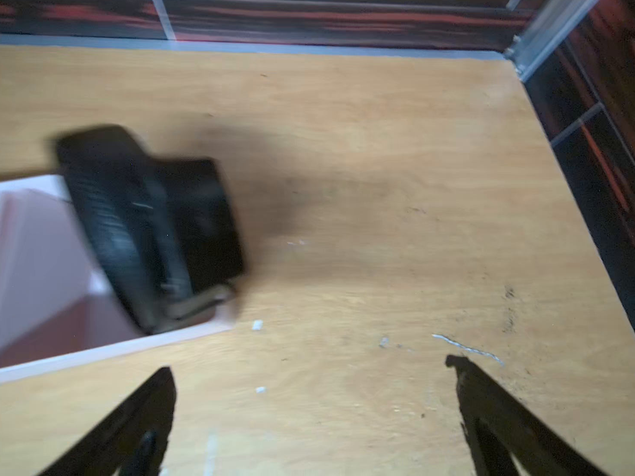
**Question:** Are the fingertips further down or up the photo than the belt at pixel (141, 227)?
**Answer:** Down.

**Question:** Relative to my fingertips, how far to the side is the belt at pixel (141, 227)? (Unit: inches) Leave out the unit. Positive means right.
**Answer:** -3

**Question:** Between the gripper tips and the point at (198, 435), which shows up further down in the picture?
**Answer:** The point at (198, 435).

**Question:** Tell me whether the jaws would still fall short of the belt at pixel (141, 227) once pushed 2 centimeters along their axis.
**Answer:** Yep.

